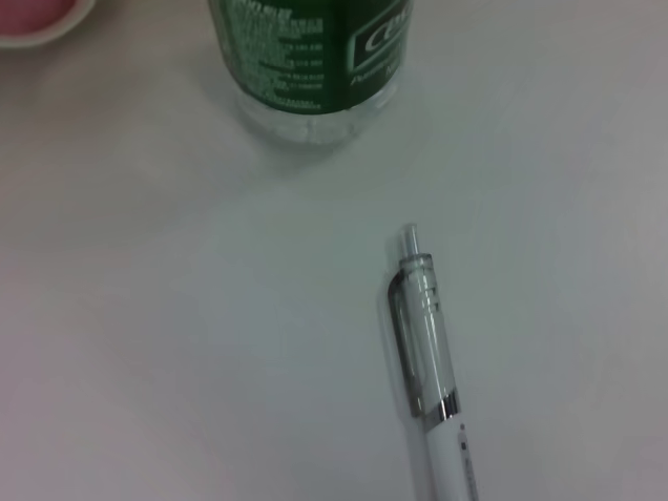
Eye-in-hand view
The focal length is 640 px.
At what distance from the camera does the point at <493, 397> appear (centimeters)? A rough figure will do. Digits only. 20
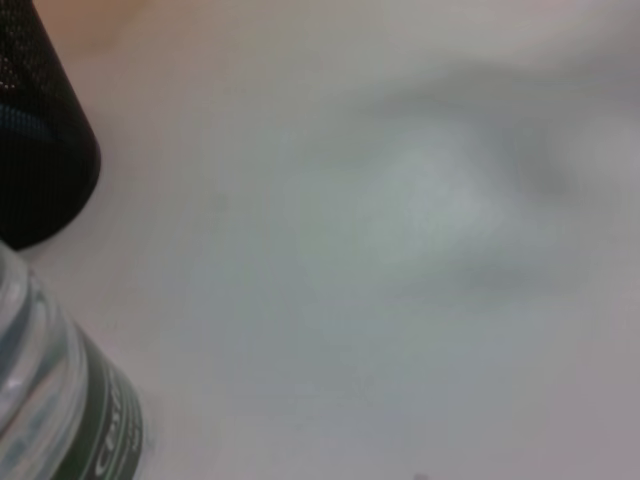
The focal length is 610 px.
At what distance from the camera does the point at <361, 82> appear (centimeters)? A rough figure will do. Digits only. 29
